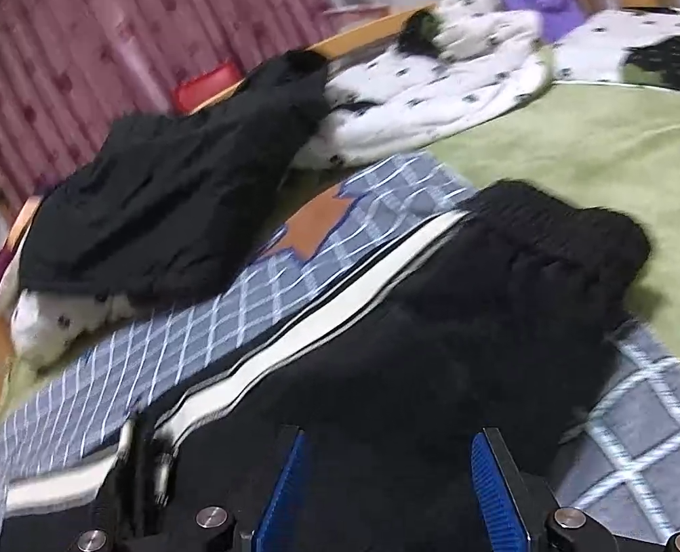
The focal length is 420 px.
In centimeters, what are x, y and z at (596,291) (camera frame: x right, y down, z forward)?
(12.2, 0.4, 17.4)

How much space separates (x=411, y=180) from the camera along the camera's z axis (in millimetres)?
466

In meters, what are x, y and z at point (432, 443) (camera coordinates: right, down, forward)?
(0.044, 0.081, 0.188)

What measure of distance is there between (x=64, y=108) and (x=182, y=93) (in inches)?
29.82

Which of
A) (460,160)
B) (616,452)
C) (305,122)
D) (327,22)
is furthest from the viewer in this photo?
(327,22)

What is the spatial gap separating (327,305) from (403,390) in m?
0.12

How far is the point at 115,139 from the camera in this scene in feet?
2.06

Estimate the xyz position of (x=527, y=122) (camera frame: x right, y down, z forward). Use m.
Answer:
(0.280, -0.247, 0.572)

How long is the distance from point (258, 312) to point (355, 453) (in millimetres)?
254

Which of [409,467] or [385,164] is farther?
[385,164]

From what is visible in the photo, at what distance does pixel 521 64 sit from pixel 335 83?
1.408 feet

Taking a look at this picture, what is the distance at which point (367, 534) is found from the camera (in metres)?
0.17

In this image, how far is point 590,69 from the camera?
64.8cm

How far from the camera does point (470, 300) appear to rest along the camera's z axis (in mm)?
229

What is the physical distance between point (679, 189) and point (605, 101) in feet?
1.18

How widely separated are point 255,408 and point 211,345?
17.7 centimetres

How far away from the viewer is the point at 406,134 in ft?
2.19

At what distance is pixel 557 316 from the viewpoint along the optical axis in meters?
0.18

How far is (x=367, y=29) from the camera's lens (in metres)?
1.03

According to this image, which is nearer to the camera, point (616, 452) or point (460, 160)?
point (616, 452)

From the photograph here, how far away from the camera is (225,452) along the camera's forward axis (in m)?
0.25

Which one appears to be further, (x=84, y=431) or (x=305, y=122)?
(x=305, y=122)

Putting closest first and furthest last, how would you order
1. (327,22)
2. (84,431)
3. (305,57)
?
(84,431) → (305,57) → (327,22)
